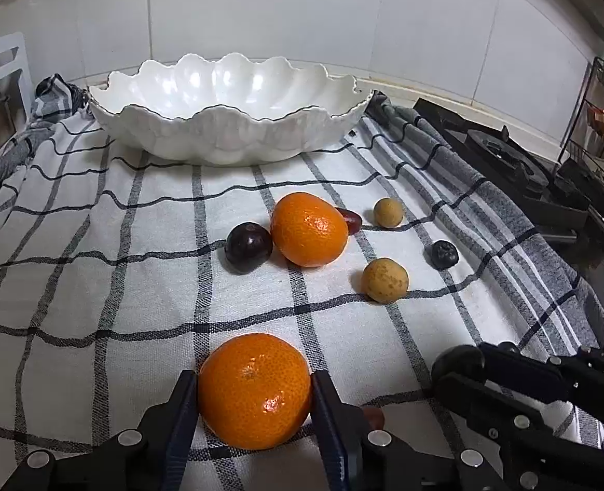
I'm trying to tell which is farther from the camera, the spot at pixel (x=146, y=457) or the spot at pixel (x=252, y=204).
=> the spot at pixel (x=252, y=204)
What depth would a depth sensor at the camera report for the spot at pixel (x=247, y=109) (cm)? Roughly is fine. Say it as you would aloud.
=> thirty-seven centimetres
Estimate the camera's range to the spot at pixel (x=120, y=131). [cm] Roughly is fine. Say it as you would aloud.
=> twenty-one centimetres
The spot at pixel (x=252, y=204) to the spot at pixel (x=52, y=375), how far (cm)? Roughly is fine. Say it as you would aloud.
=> seventeen centimetres
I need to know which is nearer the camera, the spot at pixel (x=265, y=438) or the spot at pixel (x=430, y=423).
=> the spot at pixel (x=265, y=438)
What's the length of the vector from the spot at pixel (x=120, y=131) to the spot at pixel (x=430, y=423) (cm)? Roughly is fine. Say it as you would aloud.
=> twenty-nine centimetres
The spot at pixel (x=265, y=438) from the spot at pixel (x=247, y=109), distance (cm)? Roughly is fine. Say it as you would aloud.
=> thirty-seven centimetres
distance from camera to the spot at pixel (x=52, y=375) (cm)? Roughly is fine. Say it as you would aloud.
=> eleven centimetres
